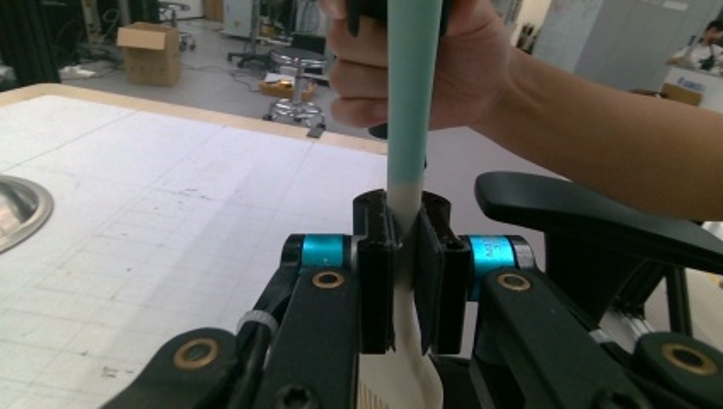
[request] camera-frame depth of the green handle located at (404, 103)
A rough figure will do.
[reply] I'd estimate 78 millimetres.
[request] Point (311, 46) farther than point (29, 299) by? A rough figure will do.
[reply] by 2430 millimetres
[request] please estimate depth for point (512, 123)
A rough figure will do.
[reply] 250 millimetres from the camera.
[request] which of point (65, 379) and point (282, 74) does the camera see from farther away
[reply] Point (282, 74) is more distant.
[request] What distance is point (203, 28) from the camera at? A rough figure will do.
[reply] 3912 millimetres.
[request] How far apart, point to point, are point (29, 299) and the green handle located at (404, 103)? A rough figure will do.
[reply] About 274 millimetres.
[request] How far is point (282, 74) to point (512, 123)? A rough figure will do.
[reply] roughly 2820 millimetres
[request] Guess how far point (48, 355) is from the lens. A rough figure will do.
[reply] Point (48, 355) sits about 199 millimetres away.
